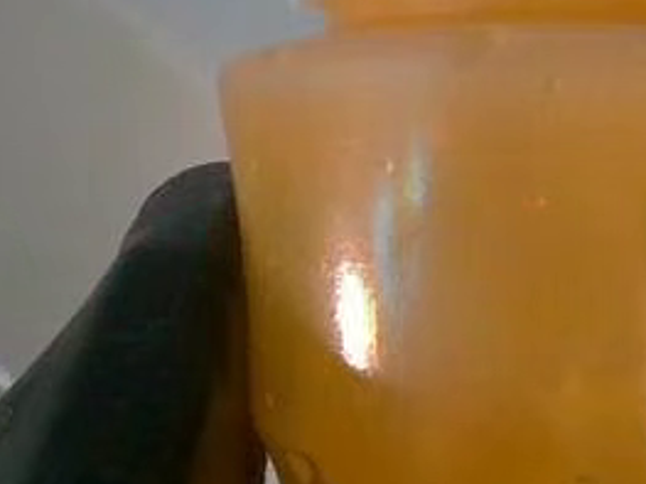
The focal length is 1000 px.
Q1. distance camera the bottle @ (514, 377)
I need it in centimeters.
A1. 7

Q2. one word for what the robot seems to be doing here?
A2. Grasping

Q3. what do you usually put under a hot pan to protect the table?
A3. a trivet

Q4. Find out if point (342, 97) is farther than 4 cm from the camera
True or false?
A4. True

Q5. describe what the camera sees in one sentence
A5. A blurry close-up of a shiny, translucent amber-orange container with a dark gripper finger against its left side and a plain grey background.

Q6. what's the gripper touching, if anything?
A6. an amber-orange container

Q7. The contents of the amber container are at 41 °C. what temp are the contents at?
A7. The contents are at 41 °C.

